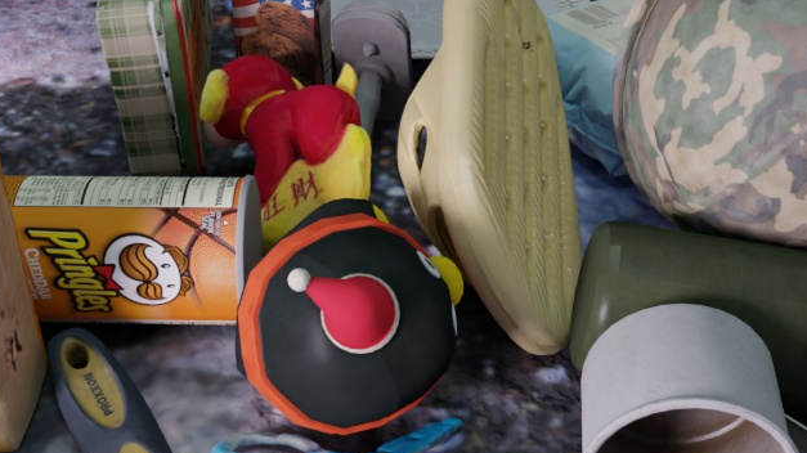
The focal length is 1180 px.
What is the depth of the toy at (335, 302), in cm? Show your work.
Edge pixels: (348, 199), (348, 434)
Real size ≈ 10.1 cm
Apparent size = 434 − 199 = 235 px
Depth = focal length × real size ÷ apparent size = 1180 × 10.1 ÷ 235 = 50.7 cm
